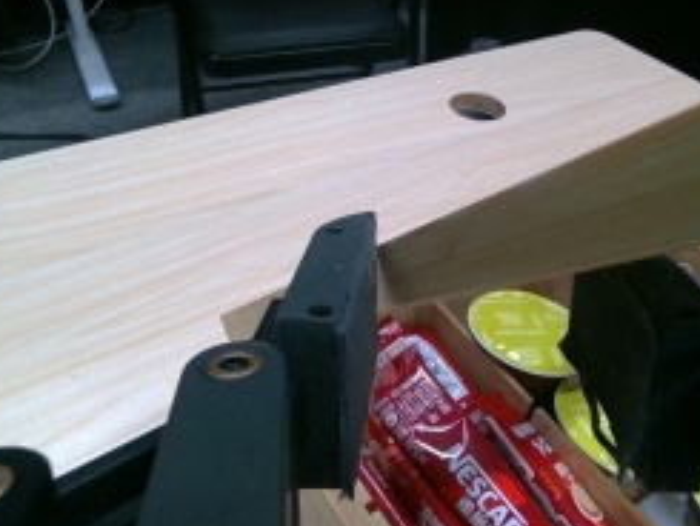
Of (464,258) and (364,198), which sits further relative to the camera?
(364,198)

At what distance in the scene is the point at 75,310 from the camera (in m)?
0.349

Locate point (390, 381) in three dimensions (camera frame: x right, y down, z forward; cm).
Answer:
(1.5, 4.2, 22.3)

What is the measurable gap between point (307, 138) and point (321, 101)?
0.194 ft

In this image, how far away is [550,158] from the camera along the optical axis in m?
0.474

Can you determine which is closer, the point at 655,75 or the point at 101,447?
the point at 101,447

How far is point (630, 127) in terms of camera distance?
51.5cm

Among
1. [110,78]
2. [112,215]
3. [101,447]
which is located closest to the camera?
[101,447]

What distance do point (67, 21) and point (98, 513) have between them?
7.222 feet

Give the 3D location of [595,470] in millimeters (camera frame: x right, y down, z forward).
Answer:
(82, 70, 202)

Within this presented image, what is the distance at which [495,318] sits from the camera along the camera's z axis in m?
0.249

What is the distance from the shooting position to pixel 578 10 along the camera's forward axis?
1.488m

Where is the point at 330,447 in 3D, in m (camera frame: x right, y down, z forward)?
(-0.002, 0.024, 0.081)

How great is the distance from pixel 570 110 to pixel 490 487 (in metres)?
0.428

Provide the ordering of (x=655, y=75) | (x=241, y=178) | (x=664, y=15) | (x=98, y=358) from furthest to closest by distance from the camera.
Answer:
1. (x=664, y=15)
2. (x=655, y=75)
3. (x=241, y=178)
4. (x=98, y=358)

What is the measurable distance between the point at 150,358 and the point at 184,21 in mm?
937

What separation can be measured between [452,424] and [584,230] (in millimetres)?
152

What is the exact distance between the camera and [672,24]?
4.022ft

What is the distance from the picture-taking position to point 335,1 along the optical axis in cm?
121.8

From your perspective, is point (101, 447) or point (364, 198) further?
point (364, 198)

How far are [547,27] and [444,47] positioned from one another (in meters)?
0.319

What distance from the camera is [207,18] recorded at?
3.724 feet

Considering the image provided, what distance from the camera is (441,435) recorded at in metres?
0.206
